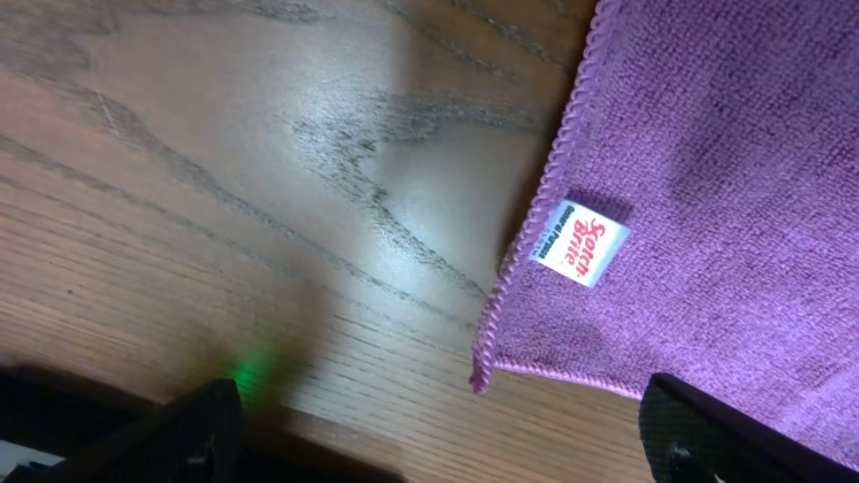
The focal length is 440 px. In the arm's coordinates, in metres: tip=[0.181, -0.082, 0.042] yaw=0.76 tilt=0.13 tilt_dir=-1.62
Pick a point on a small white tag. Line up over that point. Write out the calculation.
Small white tag: pixel (583, 236)
Going straight down, the gripper lands at: (447, 255)
Offset right in the image ≈ 0.039 m
Offset up in the image ≈ 0.016 m
Image right, in the arm's axes = (cos(yaw), sin(yaw)) = (cos(0.76), sin(0.76)) = (0.725, 0.689)
Image up, in the arm's axes = (-sin(yaw), cos(yaw)) = (-0.689, 0.725)
Move = offset right × image right + offset up × image up = 0.039 × (0.725, 0.689) + 0.016 × (-0.689, 0.725) = (0.017, 0.038) m
Target = tip + move = (0.181, -0.082) + (0.017, 0.038) = (0.198, -0.044) m
Length of the move = √(0.017² + 0.038²) = 0.042 m
Lined up before the move (within 0.02 m)? 0.042 ≥ 0.02, so no
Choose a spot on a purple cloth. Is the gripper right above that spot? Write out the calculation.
Purple cloth: pixel (705, 152)
Going straight down, the gripper lands at: (447, 255)
Offset right in the image ≈ 0.068 m
Offset up in the image ≈ 0.040 m
Image right, in the arm's axes = (cos(yaw), sin(yaw)) = (cos(0.76), sin(0.76)) = (0.725, 0.689)
Image up, in the arm's axes = (-sin(yaw), cos(yaw)) = (-0.689, 0.725)
Move = offset right × image right + offset up × image up = 0.068 × (0.725, 0.689) + 0.040 × (-0.689, 0.725) = (0.022, 0.076) m
Target = tip + move = (0.181, -0.082) + (0.022, 0.076) = (0.203, -0.006) m
Length of the move = √(0.022² + 0.076²) = 0.079 m
Lined up (within 0.02 m)? 0.079 ≥ 0.02, so no
